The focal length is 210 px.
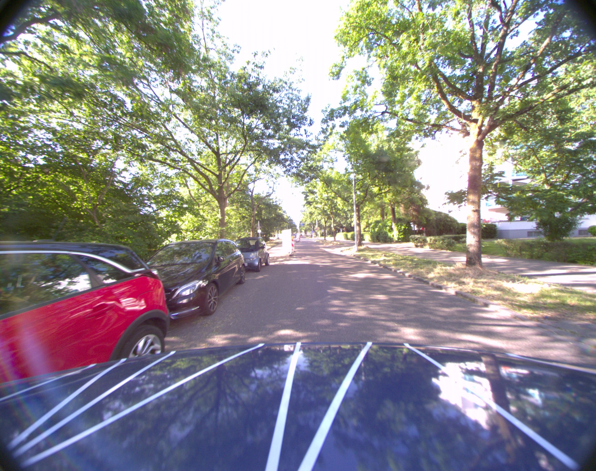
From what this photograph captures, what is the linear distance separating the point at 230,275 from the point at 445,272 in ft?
24.1

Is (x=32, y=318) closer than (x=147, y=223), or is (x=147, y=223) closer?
(x=32, y=318)

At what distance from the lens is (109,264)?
2183mm

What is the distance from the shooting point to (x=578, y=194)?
891cm

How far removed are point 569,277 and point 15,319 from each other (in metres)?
11.4

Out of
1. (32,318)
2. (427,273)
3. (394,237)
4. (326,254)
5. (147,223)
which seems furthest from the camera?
(394,237)

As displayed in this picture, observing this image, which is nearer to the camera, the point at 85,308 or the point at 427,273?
the point at 85,308

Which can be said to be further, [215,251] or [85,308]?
[215,251]

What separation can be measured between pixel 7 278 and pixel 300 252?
18.1 metres

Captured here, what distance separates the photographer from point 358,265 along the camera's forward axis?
1125 cm

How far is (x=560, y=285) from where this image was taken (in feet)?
19.2

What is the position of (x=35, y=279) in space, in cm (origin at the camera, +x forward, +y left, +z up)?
(152, 192, -30)

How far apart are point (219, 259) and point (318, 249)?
59.3 feet

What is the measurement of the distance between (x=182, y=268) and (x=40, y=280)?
9.90 feet

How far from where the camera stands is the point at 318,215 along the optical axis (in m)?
39.5

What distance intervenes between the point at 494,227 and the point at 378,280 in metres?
23.3

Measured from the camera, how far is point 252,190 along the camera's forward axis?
2938 centimetres

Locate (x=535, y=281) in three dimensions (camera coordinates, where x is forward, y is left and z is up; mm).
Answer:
(6318, -7125, -1306)

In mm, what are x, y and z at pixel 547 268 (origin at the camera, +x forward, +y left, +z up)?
(7919, -9382, -1178)

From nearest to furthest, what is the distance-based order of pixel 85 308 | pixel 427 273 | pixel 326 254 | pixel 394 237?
pixel 85 308 < pixel 427 273 < pixel 326 254 < pixel 394 237

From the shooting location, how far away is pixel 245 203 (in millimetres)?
33034

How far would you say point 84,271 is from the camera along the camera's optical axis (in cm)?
185

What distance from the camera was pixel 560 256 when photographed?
27.6 ft
